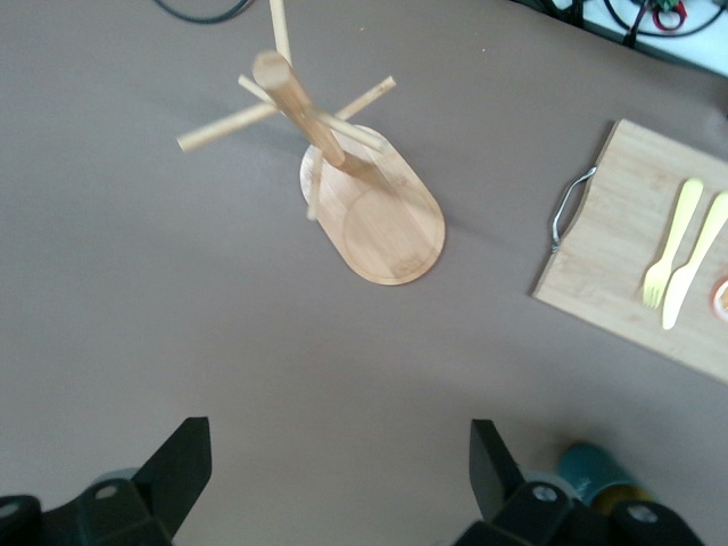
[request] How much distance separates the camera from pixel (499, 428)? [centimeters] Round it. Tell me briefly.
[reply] From where the picture was taken, pixel (499, 428) is about 58 cm away.
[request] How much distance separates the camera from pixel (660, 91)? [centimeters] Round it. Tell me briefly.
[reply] From where the picture was taken, pixel (660, 91) is about 53 cm away.
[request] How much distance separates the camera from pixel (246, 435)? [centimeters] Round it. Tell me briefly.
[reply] From where the picture was taken, pixel (246, 435) is about 60 cm away.
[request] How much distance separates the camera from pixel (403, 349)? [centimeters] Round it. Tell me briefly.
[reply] From where the picture was taken, pixel (403, 349) is about 58 cm away.
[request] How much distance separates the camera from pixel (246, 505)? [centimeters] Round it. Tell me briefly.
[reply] From where the picture was taken, pixel (246, 505) is about 61 cm away.
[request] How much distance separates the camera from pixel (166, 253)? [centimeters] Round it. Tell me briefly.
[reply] From where the picture was taken, pixel (166, 253) is about 59 cm away.
